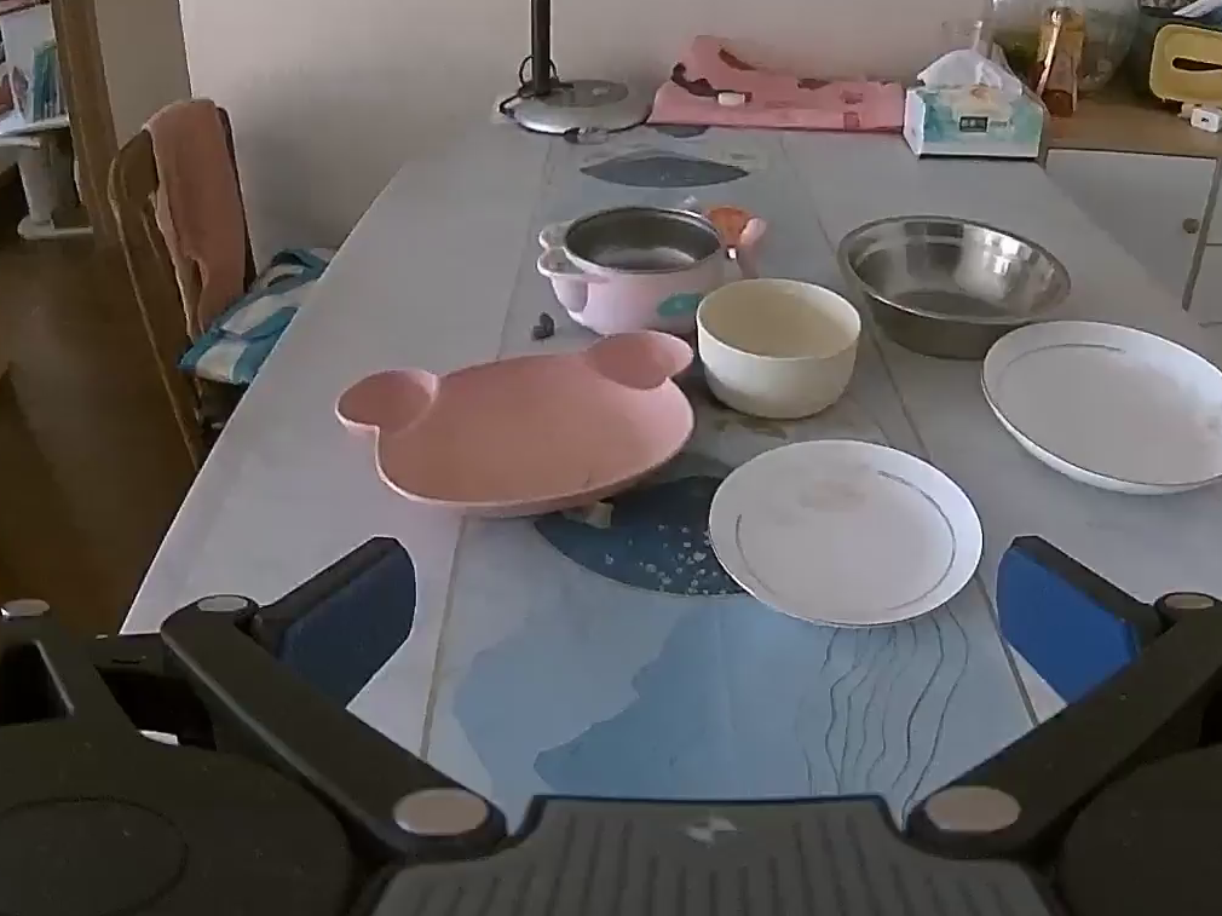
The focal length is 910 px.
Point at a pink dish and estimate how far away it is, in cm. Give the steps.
Position in the image: (512, 437)
Opposite edges: (376, 456), (690, 406)
Size in the image = sqrt((690 - 376)^2 + (456 - 406)^2) = 318 px
True size: about 19.6 cm
Depth = focal length * true size / size in the image = 910 * 19.6 / 318 = 56.1 cm
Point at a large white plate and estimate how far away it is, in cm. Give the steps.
Position in the image: (828, 529)
Opposite edges: (710, 533), (981, 533)
Size in the image = 981 - 710 = 271 px
True size: about 15.5 cm
Depth = focal length * true size / size in the image = 910 * 15.5 / 271 = 52.0 cm
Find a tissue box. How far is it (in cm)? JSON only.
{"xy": [962, 120], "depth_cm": 104.7}
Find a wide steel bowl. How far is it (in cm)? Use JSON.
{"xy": [949, 283], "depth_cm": 75.6}
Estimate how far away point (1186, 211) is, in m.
1.16
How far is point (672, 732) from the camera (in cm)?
39.0
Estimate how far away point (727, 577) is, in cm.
48.0
